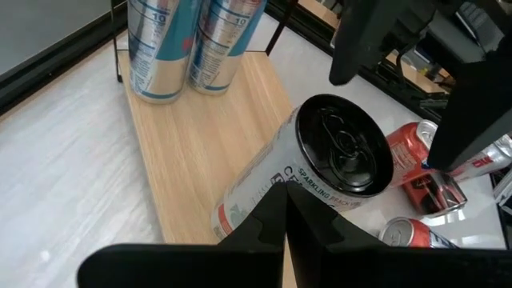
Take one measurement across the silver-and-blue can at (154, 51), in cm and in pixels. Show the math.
Real size: about 5.0 cm
Edges: (130, 51), (190, 51)
Size in the image = 190 - 130 = 60 px
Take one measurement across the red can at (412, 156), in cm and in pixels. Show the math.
Real size: about 6.6 cm
Edges: (411, 123), (414, 177)
Size in the image = sqrt((414 - 411)^2 + (177 - 123)^2) = 54 px
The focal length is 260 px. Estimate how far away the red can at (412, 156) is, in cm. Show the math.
Distance = focal length * real size / size in the image = 260 * 6.6 / 54 = 31.8 cm
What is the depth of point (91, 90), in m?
0.294
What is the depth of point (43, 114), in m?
0.261
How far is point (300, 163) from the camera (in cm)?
11.4
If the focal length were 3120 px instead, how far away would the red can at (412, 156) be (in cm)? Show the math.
Distance = focal length * real size / size in the image = 3120 * 6.6 / 54 = 381.3 cm
